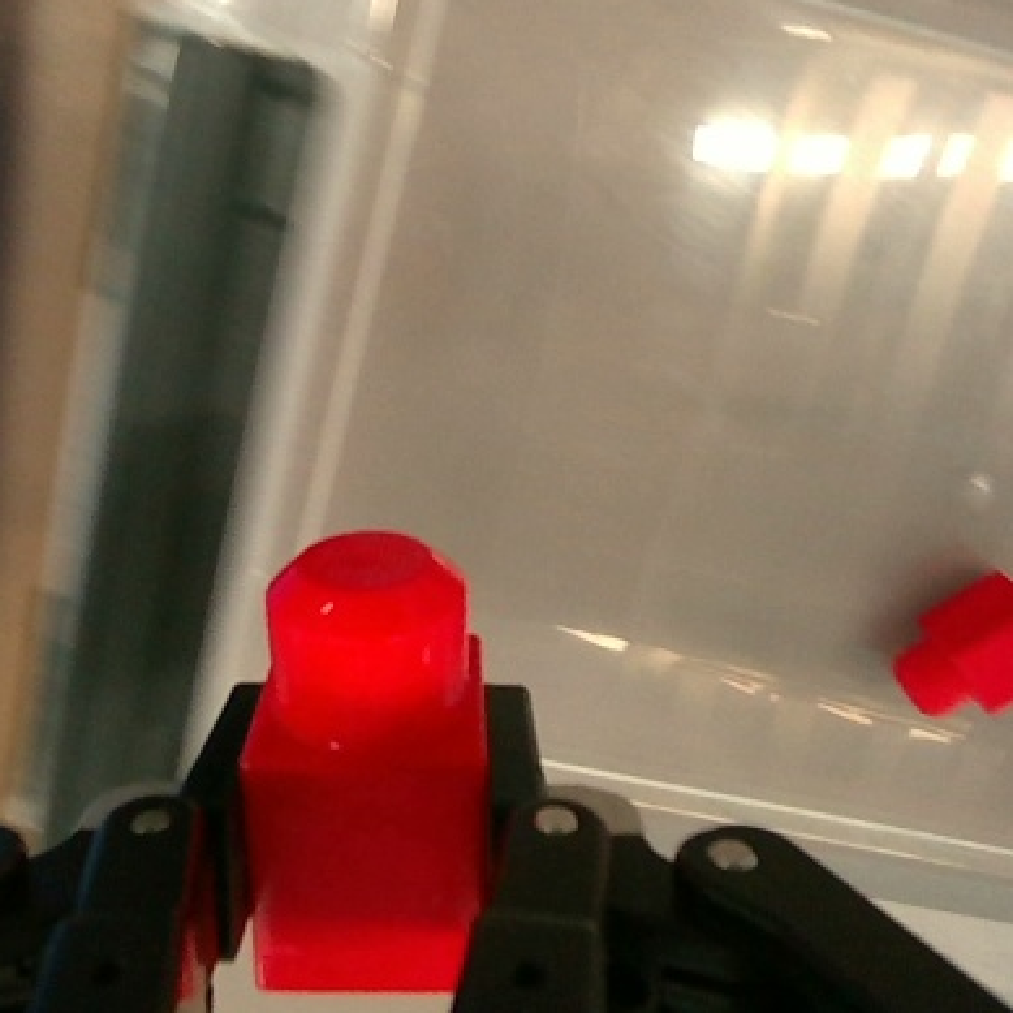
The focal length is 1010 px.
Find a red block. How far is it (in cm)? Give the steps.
Position in the image: (365, 769)
Edges: (240, 765), (485, 759)
Size in the image = √((485 − 240)² + (765 − 759)²) = 245 px
Real size ≈ 3.1 cm
Distance = focal length × real size / size in the image = 1010 × 3.1 / 245 = 12.8 cm
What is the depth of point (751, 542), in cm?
38.6
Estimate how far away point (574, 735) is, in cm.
40.6
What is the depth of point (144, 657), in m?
0.204
